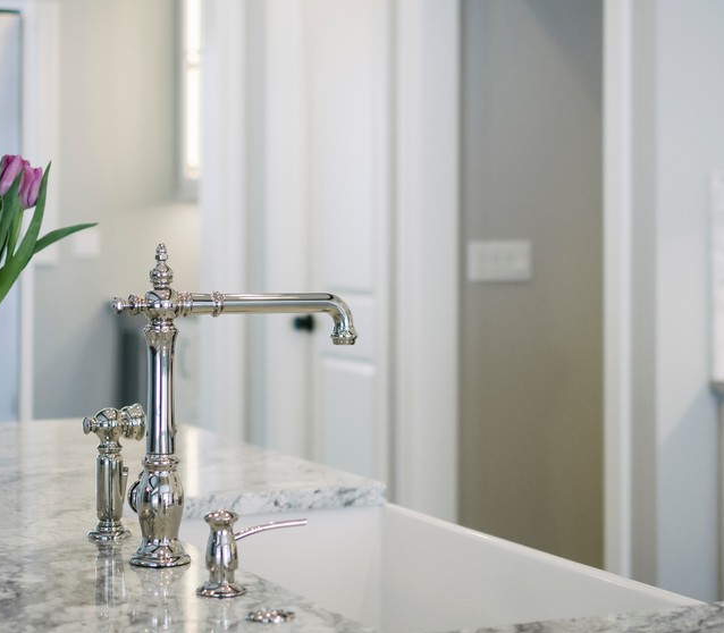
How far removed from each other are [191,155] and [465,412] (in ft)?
7.37

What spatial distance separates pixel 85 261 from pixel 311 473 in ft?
12.3

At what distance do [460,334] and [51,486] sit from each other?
85.0 inches

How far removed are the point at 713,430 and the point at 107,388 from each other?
3131 millimetres

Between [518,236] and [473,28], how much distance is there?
634 mm

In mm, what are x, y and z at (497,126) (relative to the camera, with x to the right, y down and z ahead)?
(407, -570, 3727)

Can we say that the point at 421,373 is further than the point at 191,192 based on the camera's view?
No

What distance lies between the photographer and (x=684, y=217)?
2.88 meters

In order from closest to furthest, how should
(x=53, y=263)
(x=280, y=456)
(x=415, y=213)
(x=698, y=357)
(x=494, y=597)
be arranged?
(x=494, y=597)
(x=280, y=456)
(x=698, y=357)
(x=415, y=213)
(x=53, y=263)

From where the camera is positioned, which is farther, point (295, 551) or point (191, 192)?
point (191, 192)

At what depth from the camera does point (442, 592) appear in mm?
1566

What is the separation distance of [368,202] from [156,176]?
1.97 meters

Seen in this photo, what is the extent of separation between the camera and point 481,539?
4.93 ft

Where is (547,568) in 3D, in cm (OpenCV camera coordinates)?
(21, 28, 138)

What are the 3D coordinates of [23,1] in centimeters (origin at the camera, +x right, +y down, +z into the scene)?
(-88, -82, 323)

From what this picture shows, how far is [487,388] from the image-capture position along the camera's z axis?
3.74 m

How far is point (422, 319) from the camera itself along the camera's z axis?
11.6 feet

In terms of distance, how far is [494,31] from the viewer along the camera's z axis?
12.2ft

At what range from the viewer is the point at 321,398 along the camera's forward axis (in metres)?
4.07

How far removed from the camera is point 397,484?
12.0 feet

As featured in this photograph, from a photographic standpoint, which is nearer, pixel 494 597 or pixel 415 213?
pixel 494 597

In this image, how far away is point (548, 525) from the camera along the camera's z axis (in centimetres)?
387

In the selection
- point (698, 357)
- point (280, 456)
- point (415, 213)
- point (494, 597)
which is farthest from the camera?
point (415, 213)
